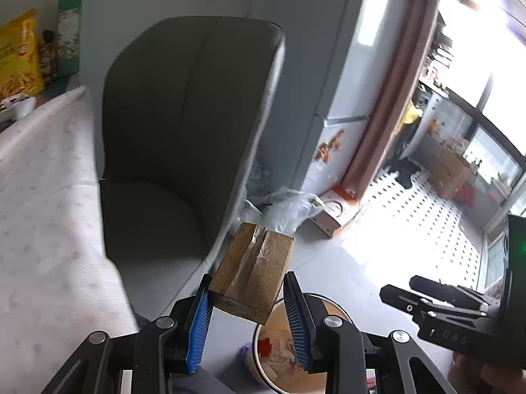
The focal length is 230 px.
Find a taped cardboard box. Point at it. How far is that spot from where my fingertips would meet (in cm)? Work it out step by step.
Where the fingertips would meet: at (246, 281), depth ≈ 13.1 cm
Taped cardboard box: at (246, 283), depth ≈ 11.2 cm
Ahead = object depth - fingertip depth = 11.2 - 13.1 = -1.9 cm
Right of the fingertips ≈ 0.0 cm
Down from the fingertips ≈ -0.4 cm
Straight-line distance = √(ahead² + right² + down²) = √((-1.9)² + 0.0² + (-0.4)²) = 1.9 cm
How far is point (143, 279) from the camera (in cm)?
42.4
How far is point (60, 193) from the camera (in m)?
0.171
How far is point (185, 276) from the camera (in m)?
0.448
